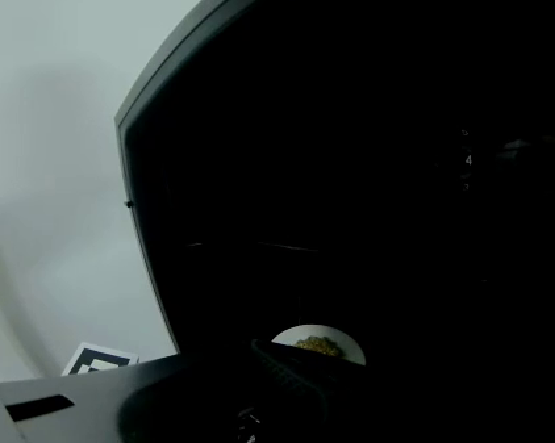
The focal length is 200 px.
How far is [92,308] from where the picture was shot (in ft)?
0.963

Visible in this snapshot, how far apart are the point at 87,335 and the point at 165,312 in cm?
30.2

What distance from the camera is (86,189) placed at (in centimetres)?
28.6

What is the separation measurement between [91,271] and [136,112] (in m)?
0.359

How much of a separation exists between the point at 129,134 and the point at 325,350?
399 mm

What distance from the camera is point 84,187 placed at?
0.932 ft

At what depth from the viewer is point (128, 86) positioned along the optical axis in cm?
32.5

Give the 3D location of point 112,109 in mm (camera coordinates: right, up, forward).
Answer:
(-336, 249, 309)

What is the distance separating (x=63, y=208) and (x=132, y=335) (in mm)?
336

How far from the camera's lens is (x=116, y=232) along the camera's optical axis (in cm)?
33.8

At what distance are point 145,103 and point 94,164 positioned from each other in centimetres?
30.2

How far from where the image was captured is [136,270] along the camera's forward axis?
14.62 inches

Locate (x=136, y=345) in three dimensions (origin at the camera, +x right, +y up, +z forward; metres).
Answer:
(-0.347, -0.308, 0.363)

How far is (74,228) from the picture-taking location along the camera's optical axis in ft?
0.888

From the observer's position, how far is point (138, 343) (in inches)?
14.53

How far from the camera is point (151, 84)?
12.1 centimetres

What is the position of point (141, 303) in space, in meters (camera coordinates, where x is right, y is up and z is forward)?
(-0.321, -0.192, 0.380)
